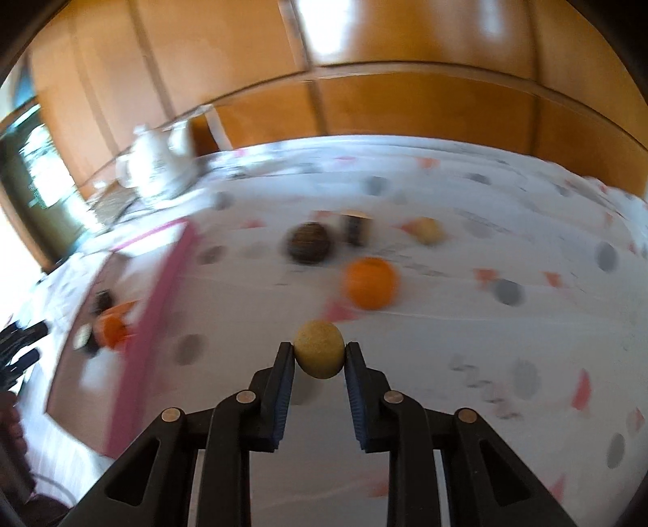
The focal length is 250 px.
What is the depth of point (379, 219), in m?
0.258
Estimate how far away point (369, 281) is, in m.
0.172
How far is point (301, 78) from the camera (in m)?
0.323
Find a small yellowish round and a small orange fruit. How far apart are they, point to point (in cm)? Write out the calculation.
Small yellowish round: pixel (318, 343), depth ≈ 10.6 cm
Small orange fruit: pixel (372, 280), depth ≈ 17.1 cm
Offset across the image ≈ 4.6 cm
Depth offset = 17.1 - 10.6 = 6.5 cm
Straight-line distance = sqrt(offset across the image^2 + depth offset^2) = sqrt(4.6^2 + 6.5^2) = 8.0 cm
